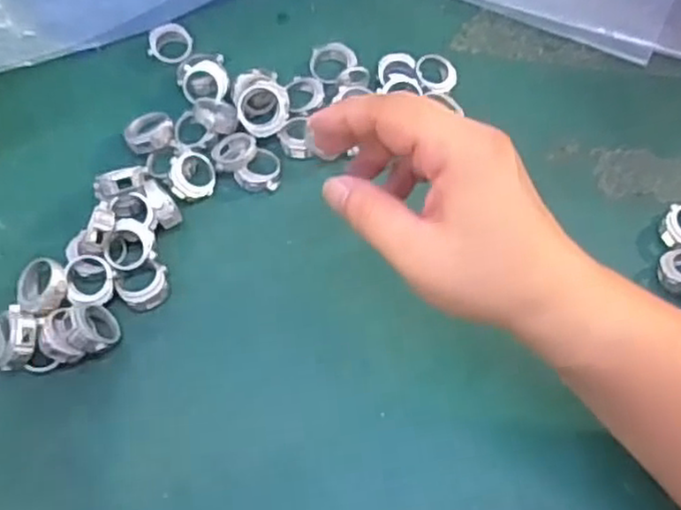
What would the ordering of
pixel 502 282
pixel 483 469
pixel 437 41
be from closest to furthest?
pixel 502 282 → pixel 483 469 → pixel 437 41

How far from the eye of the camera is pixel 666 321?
261mm

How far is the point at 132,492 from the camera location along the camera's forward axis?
0.312 metres

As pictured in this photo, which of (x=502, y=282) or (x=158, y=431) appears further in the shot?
(x=158, y=431)

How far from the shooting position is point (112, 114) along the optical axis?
41.1 cm

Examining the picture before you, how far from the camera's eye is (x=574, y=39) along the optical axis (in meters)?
0.429

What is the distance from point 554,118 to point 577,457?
196 millimetres

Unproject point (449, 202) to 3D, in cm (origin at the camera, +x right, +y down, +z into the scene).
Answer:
(4.0, -1.9, 25.4)

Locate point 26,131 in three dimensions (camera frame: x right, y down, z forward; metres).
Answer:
(-0.182, -0.072, 0.405)

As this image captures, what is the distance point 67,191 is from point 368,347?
7.60 inches

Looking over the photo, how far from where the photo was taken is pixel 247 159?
0.381 meters

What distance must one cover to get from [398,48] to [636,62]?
5.84 inches

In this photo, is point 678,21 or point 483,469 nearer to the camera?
point 483,469

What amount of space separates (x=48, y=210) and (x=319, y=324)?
166mm

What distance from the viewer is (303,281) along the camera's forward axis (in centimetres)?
35.9

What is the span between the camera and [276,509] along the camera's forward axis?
307 mm

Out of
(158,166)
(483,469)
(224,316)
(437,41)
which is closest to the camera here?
(483,469)

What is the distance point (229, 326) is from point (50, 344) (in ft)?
0.271

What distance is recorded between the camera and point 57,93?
1.346ft

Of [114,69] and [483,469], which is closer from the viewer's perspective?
[483,469]

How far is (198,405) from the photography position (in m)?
0.330

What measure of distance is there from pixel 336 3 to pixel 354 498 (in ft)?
1.005

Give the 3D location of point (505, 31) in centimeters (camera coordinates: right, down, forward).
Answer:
(10.6, -14.3, 43.6)
